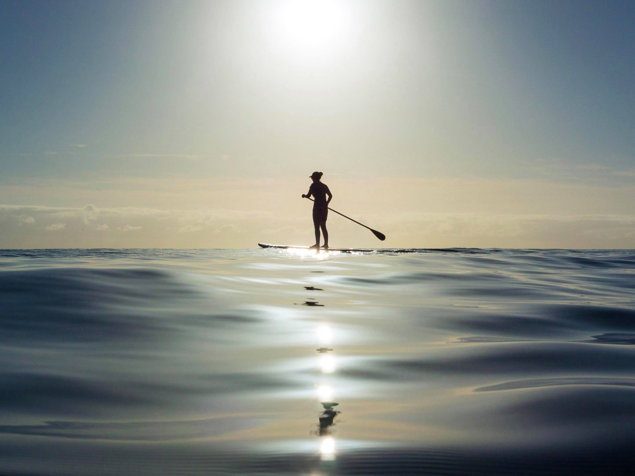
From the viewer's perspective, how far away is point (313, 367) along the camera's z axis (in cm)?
272

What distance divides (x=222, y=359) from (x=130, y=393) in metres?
0.72

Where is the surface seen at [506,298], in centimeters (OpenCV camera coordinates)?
(232, 75, 577)

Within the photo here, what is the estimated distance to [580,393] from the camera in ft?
7.06

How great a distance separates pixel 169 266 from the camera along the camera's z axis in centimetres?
683

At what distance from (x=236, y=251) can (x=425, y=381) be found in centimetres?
1577

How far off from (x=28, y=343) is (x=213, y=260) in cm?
673

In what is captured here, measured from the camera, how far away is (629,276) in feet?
30.4

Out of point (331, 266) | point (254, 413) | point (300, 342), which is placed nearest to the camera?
point (254, 413)

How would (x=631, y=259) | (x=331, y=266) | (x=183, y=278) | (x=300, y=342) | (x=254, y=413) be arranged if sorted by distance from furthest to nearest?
(x=631, y=259), (x=331, y=266), (x=183, y=278), (x=300, y=342), (x=254, y=413)

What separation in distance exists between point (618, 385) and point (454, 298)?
10.9 feet

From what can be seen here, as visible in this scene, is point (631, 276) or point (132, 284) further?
point (631, 276)

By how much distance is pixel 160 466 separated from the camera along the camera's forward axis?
1446 millimetres

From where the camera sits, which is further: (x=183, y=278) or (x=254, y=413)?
(x=183, y=278)

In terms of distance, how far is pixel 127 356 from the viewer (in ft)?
9.12

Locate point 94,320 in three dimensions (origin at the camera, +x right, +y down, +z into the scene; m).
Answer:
(-1.69, 0.62, 3.53)

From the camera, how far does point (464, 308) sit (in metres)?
4.93

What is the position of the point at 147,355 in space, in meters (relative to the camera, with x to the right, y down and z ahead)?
(-1.04, 0.72, 2.85)

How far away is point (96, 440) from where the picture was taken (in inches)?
64.3

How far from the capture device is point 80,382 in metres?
2.27

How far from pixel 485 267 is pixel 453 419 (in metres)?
8.76

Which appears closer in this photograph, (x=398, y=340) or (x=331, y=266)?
(x=398, y=340)

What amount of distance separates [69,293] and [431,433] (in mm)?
3641
